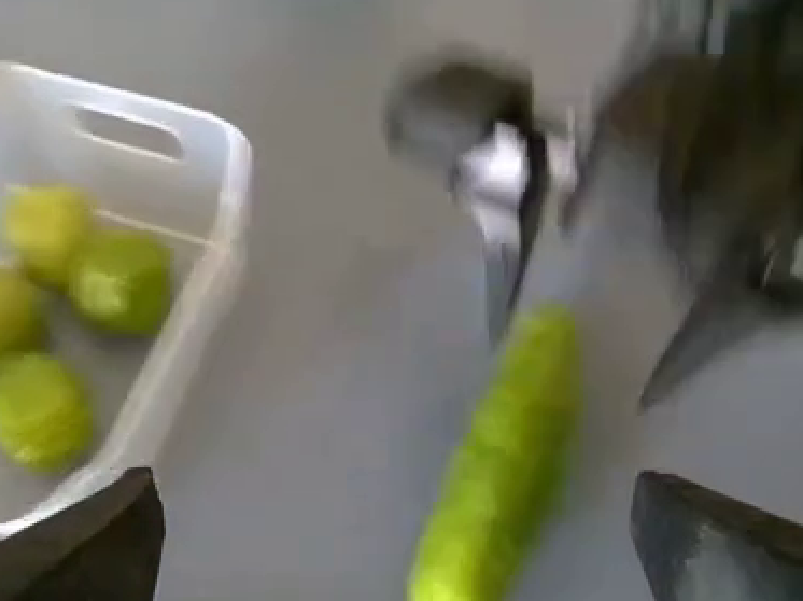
Prompt: After img = np.flipud(img), which side of the small round yellow-green fruit located at column 35, row 397 is the long green cucumber on, right or left?
Response: right

Prompt: If you rotated the image a half turn, which side of the small round yellow-green fruit located at column 35, row 397 would the long green cucumber be on, right or left?
Response: left

